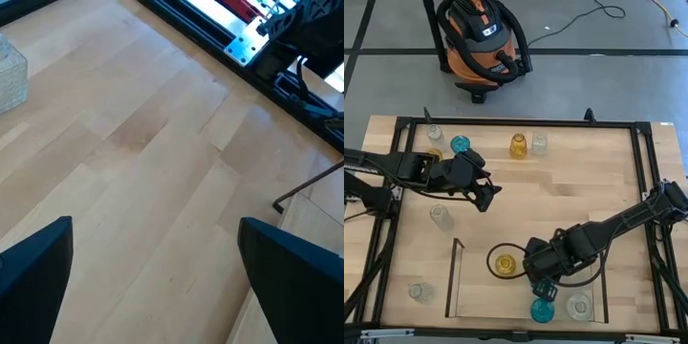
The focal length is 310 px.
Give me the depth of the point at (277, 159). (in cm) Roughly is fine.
55 cm
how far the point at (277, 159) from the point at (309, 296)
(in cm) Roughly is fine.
49 cm
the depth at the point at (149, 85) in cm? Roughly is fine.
51 cm
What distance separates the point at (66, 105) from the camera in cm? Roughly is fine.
42 cm
